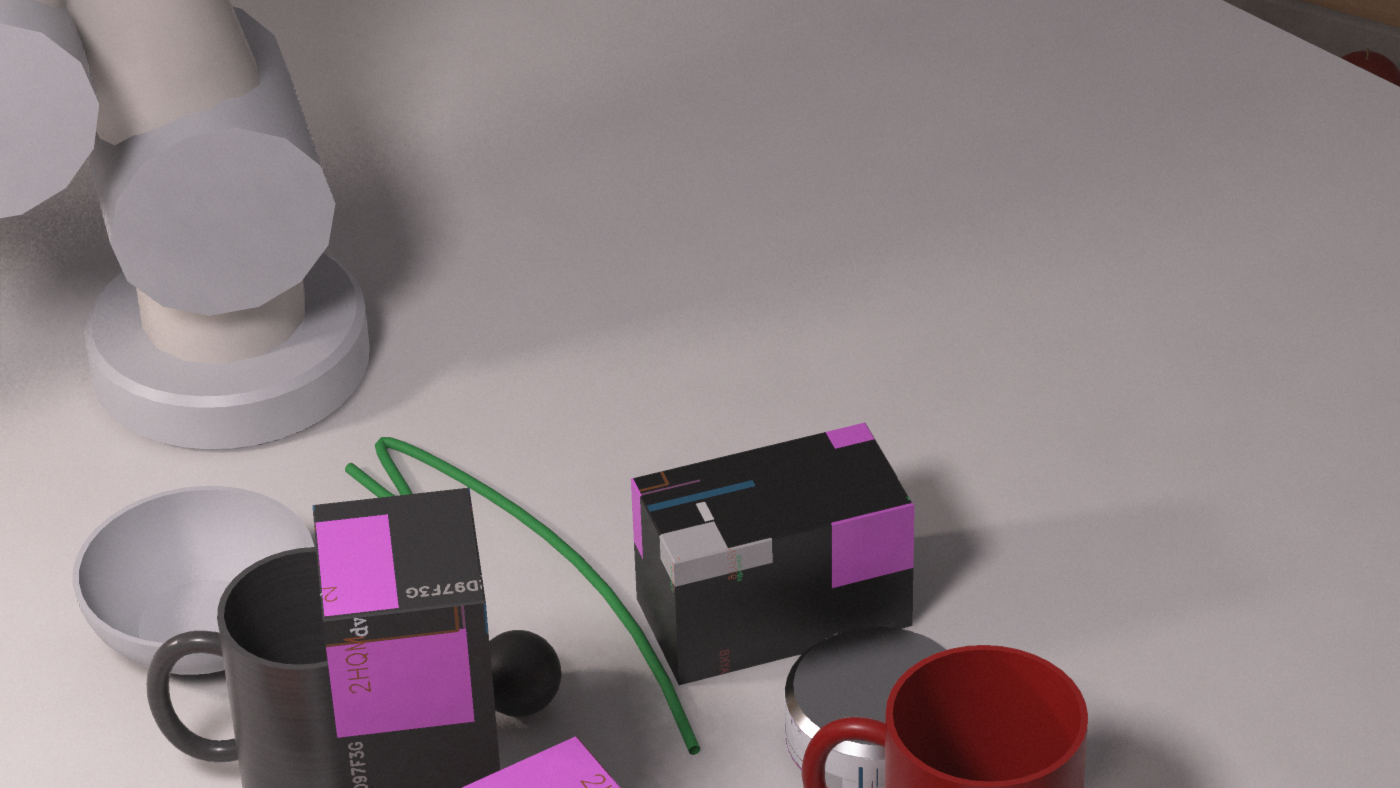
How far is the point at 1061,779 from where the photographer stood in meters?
1.49

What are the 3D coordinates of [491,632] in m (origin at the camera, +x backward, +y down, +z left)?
(-1.711, 0.113, 0.099)

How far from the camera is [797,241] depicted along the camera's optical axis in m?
1.94

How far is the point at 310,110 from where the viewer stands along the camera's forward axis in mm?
2050

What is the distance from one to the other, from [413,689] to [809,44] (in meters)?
0.75

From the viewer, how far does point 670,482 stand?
1.67 m

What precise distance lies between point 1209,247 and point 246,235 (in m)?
0.52

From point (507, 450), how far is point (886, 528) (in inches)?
9.46

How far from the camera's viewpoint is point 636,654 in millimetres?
1697

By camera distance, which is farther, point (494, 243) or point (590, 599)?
point (494, 243)

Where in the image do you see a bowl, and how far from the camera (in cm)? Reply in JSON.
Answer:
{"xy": [176, 566], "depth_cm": 173.8}

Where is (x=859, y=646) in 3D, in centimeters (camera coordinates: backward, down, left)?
(-164.6, 11.5, -7.3)

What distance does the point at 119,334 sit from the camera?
6.032 feet

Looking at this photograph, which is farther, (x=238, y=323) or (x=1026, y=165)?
(x=1026, y=165)

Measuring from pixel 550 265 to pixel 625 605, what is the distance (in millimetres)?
273

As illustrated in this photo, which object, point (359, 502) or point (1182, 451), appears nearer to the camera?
point (359, 502)

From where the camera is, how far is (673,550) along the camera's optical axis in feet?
5.37

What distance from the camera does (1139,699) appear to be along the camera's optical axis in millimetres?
1665
